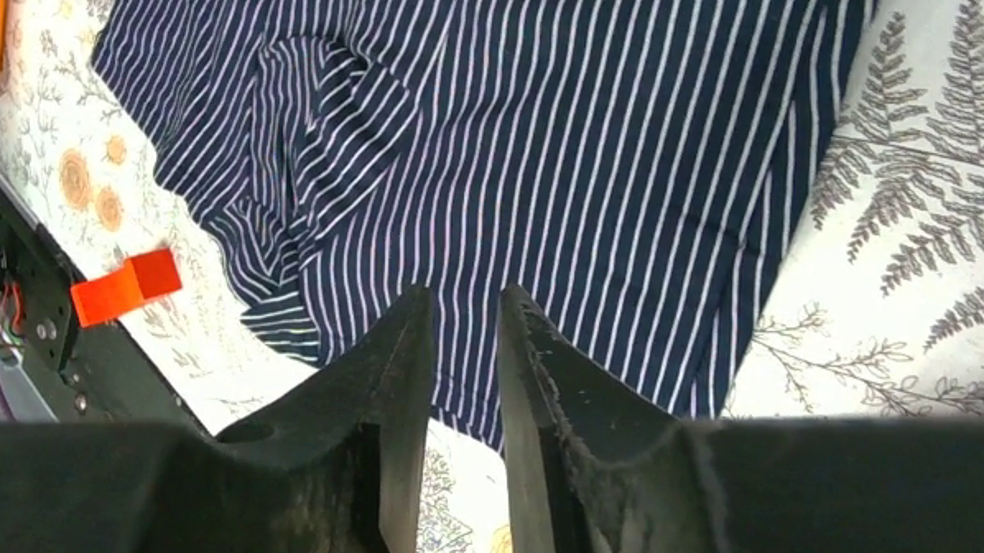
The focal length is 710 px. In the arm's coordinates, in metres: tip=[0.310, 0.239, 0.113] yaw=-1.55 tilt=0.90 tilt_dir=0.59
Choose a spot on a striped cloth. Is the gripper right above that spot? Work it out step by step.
Striped cloth: pixel (478, 86)
Spot straight below the gripper: (646, 228)
Offset right in the picture ≈ -0.064 m
Offset up in the picture ≈ 0.046 m
Picture right, in the arm's axes = (cos(yaw), sin(yaw)) = (cos(-1.55), sin(-1.55)) = (0.021, -1.000)
Picture up, in the arm's axes = (-sin(yaw), cos(yaw)) = (1.000, 0.021)
Move = offset right × picture right + offset up × picture up = -0.064 × (0.021, -1.000) + 0.046 × (1.000, 0.021) = (0.045, 0.065) m
New position = tip + move = (0.310, 0.239) + (0.045, 0.065) = (0.355, 0.304) m
Distance to move = √(0.045² + 0.065²) = 0.079 m
Lined up (within 0.02 m)? 0.079 ≥ 0.02, so no
